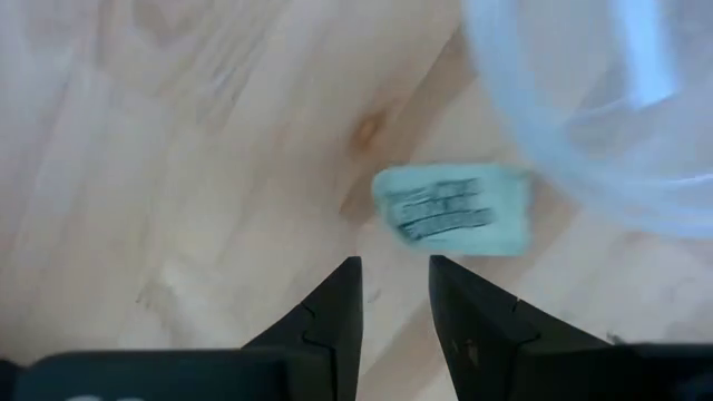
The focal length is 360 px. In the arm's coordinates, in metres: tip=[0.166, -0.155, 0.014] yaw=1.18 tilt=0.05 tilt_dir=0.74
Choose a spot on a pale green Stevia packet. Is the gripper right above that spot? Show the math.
Pale green Stevia packet: pixel (452, 208)
Going straight down, the gripper lands at: (385, 238)
Offset right in the picture ~ 0.022 m
Offset up in the picture ~ 0.012 m
Picture right, in the arm's axes = (cos(yaw), sin(yaw)) = (cos(1.18), sin(1.18)) = (0.381, 0.925)
Picture up, in the arm's axes = (-sin(yaw), cos(yaw)) = (-0.925, 0.381)
Move = offset right * picture right + offset up * picture up = 0.022 * (0.381, 0.925) + 0.012 * (-0.925, 0.381) = (-0.003, 0.025) m
Target = tip + move = (0.166, -0.155) + (-0.003, 0.025) = (0.163, -0.130) m
Distance to move = sqrt((-0.003)**2 + 0.025**2) = 0.025 m
Lined up (within 0.02 m)? 0.025 >= 0.02, so no
